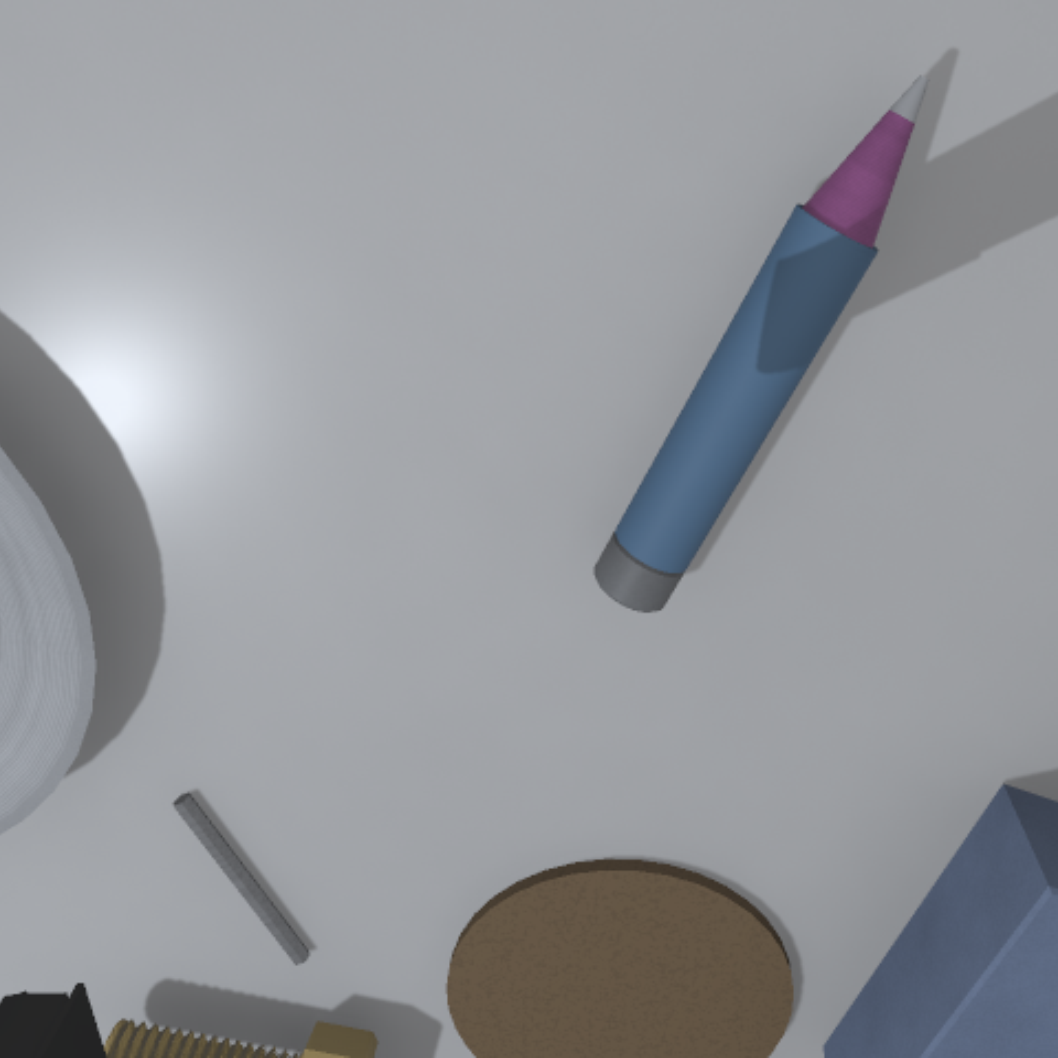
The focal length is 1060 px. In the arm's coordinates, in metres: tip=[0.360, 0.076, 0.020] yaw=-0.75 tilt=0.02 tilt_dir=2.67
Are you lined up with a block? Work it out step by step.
Block: at (1028, 942)
Where the gripper would land: (639, 546)
Gap right in the image ≈ 0.087 m
Gap up in the image ≈ -0.087 m
Image right, in the arm's axes = (cos(yaw), sin(yaw)) = (cos(-0.75), sin(-0.75)) = (0.732, -0.682)
Image up, in the arm's axes = (-sin(yaw), cos(yaw)) = (0.682, 0.732)
Move = gap right × image right + gap up × image up = 0.087 × (0.732, -0.682) + (-0.087) × (0.682, 0.732) = (0.004, -0.123) m
Goal = tip + move = (0.360, 0.076) + (0.004, -0.123) = (0.364, -0.047) m
Distance to move = √(0.004² + (-0.123)²) = 0.123 m
Lined up (within 0.02 m)? 0.123 ≥ 0.02, so no
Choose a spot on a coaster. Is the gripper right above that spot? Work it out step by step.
Coaster: at (620, 968)
Where the gripper would land: (639, 546)
Gap right in the image ≈ -0.003 m
Gap up in the image ≈ -0.133 m
Image right, in the arm's axes = (cos(yaw), sin(yaw)) = (cos(-0.75), sin(-0.75)) = (0.732, -0.682)
Image up, in the arm's axes = (-sin(yaw), cos(yaw)) = (0.682, 0.732)
Move = gap right × image right + gap up × image up = -0.003 × (0.732, -0.682) + (-0.133) × (0.682, 0.732) = (-0.093, -0.095) m
Goal = tip + move = (0.360, 0.076) + (-0.093, -0.095) = (0.267, -0.019) m
Distance to move = √((-0.093)² + (-0.095)²) = 0.133 m
Lined up (within 0.02 m)? 0.133 ≥ 0.02, so no
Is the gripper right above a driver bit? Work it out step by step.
Driver bit: at (241, 878)
Where the gripper would land: (639, 546)
Gap right in the image ≈ -0.100 m
Gap up in the image ≈ -0.103 m
Image right, in the arm's axes = (cos(yaw), sin(yaw)) = (cos(-0.75), sin(-0.75)) = (0.732, -0.682)
Image up, in the arm's axes = (-sin(yaw), cos(yaw)) = (0.682, 0.732)
Move = gap right × image right + gap up × image up = -0.100 × (0.732, -0.682) + (-0.103) × (0.682, 0.732) = (-0.143, -0.007) m
Goal = tip + move = (0.360, 0.076) + (-0.143, -0.007) = (0.217, 0.069) m
Distance to move = √((-0.143)² + (-0.007)²) = 0.143 m
Lined up (within 0.02 m)? 0.143 ≥ 0.02, so no
